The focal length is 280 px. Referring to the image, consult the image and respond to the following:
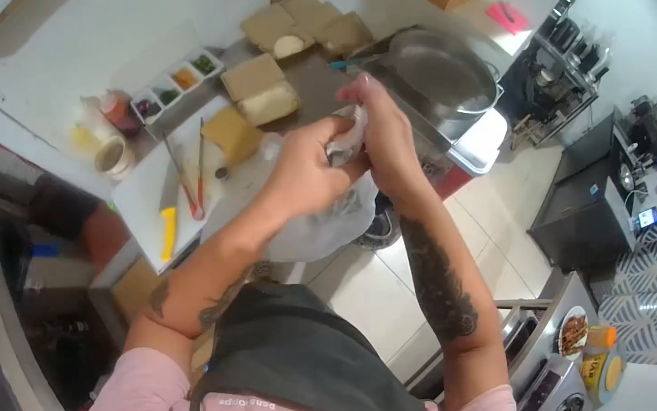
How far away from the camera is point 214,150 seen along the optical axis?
687 mm

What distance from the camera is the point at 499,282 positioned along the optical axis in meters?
1.536

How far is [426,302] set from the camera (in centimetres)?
31.0

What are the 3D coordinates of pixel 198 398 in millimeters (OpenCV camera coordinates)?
(-114, 171, 188)

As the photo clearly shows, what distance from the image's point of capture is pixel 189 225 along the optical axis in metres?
0.631

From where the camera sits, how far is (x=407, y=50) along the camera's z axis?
1.931 ft

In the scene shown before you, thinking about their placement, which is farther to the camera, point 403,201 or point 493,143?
point 493,143

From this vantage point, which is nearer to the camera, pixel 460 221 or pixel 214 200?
pixel 214 200

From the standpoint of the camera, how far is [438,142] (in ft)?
2.081

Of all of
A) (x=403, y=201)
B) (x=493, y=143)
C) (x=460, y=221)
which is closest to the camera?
(x=403, y=201)

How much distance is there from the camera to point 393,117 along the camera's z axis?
0.259 m

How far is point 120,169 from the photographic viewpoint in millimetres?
652

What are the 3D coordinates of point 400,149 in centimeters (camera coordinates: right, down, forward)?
(6.9, -5.4, 26.0)

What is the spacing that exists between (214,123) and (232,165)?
0.155 metres

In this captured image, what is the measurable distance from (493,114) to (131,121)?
1036 millimetres

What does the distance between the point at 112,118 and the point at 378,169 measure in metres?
0.764

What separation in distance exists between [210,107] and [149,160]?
235mm

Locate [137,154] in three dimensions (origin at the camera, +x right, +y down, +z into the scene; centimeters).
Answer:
(-58.1, -16.9, 71.5)

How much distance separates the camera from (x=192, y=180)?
0.662m

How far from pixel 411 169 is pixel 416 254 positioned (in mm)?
99

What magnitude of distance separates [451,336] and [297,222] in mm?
278

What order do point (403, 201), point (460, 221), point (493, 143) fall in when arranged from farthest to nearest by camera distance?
point (460, 221), point (493, 143), point (403, 201)
